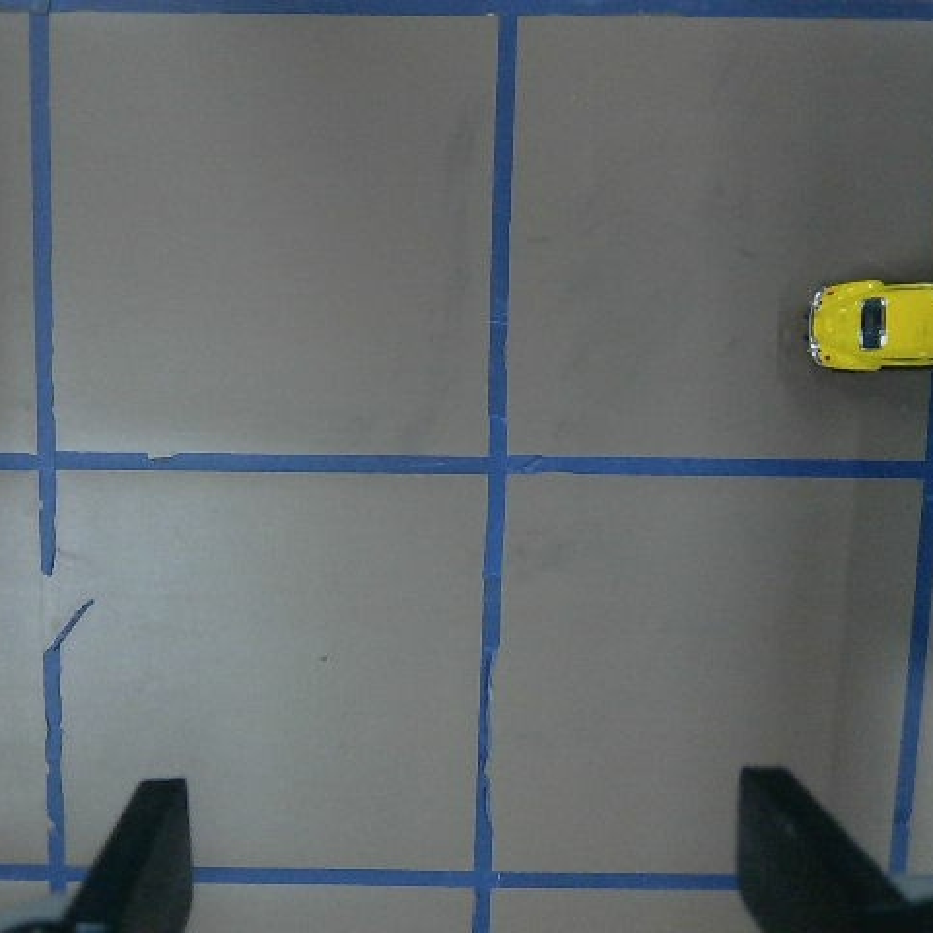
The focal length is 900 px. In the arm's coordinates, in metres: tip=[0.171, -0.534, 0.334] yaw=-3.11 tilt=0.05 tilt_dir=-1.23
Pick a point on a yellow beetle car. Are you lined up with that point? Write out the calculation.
Yellow beetle car: pixel (867, 325)
Spot straight below the gripper: (424, 540)
Error right in the image ≈ 0.227 m
Error up in the image ≈ 0.111 m
Image right, in the arm's axes = (cos(yaw), sin(yaw)) = (cos(-3.11), sin(-3.11)) = (-1.000, -0.032)
Image up, in the arm's axes = (-sin(yaw), cos(yaw)) = (0.032, -1.000)
Move = error right × image right + error up × image up = 0.227 × (-1.000, -0.032) + 0.111 × (0.032, -1.000) = (-0.223, -0.118) m
Target = tip + move = (0.171, -0.534) + (-0.223, -0.118) = (-0.052, -0.652) m
Length of the move = √((-0.223)² + (-0.118)²) = 0.252 m
Lined up (within 0.02 m)? 0.252 ≥ 0.02, so no
